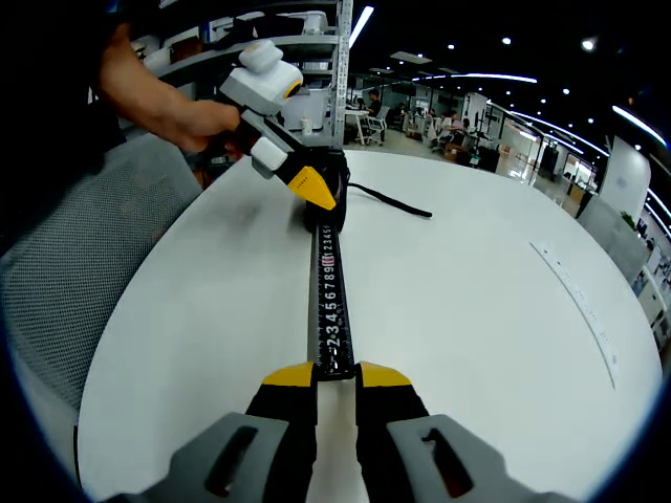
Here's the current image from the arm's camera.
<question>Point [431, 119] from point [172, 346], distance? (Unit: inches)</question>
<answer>223.7 in</answer>
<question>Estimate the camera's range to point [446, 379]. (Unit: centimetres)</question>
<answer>12.6 cm</answer>
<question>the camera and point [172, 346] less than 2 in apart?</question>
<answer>no</answer>
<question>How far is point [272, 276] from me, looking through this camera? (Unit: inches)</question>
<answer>7.7 in</answer>
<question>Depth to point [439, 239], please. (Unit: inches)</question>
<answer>10.1 in</answer>
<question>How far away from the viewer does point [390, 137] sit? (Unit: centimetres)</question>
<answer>468.8 cm</answer>
